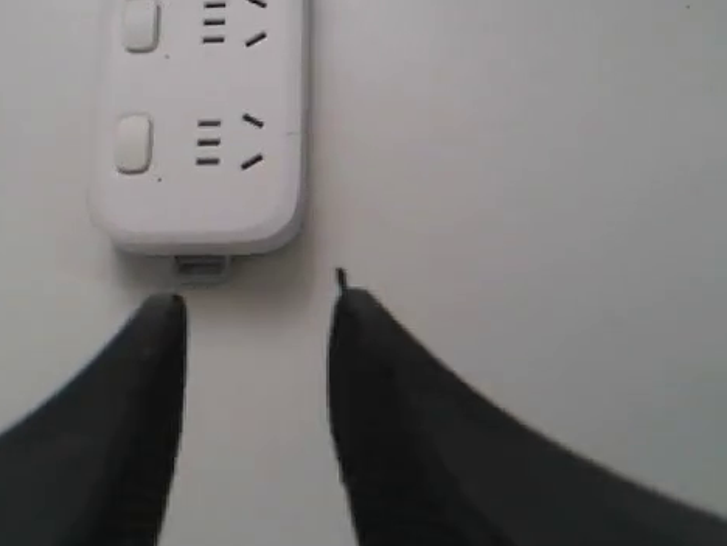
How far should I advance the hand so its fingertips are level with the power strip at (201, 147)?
13.4 centimetres.
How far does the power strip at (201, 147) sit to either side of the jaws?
1.8 centimetres left.
